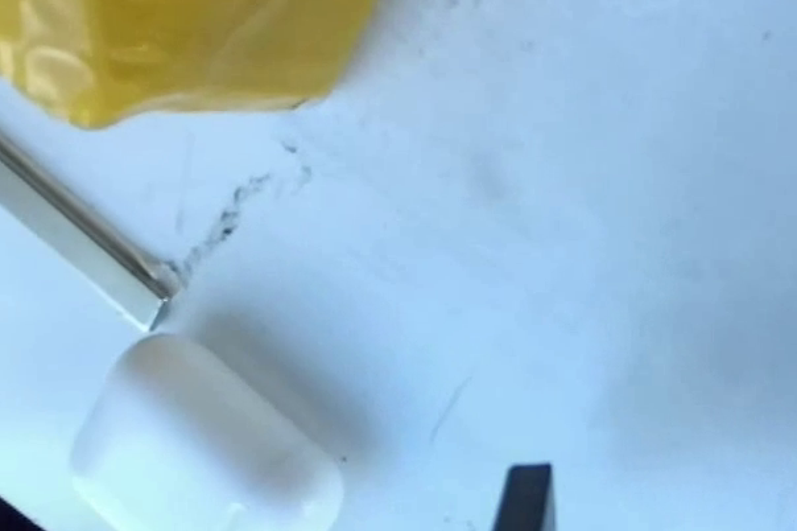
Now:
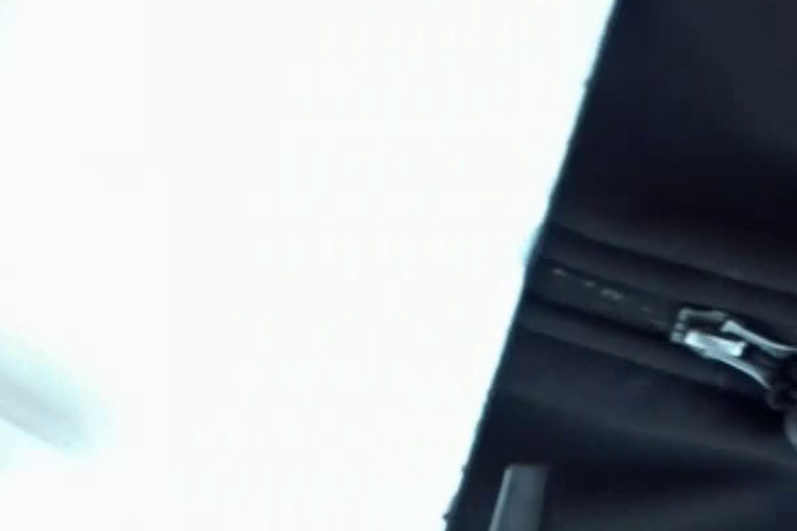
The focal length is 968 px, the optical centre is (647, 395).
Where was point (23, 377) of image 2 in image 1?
[322, 382]
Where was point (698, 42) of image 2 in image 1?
out of view
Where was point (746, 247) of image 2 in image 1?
out of view
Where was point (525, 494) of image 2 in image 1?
on the gripper
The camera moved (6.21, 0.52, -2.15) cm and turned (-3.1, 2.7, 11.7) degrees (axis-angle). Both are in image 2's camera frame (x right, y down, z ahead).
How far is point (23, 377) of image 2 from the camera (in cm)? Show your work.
In image 1: (322, 382)
Lens distortion: small
Corrected for the turn = (322, 382) rotated by (3.1, -2.7, -11.7) degrees = (269, 401)
Shift in x = 269 − 23 = 246 px
Pixels from centre = 269 − 647 = -378 px
Depth = (focal length × move right − pixels from centre × move ahead) ÷ shift = (968 × 6.21 − (-378) × (-2.15)) ÷ 246 = (6011.28 − 812.7) ÷ 246 = 5198.58 ÷ 246 = 21.1 cm
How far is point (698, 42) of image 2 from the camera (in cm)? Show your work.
In image 1: out of view, so can't triangulate
Depth by eye ≈ 17.1 cm
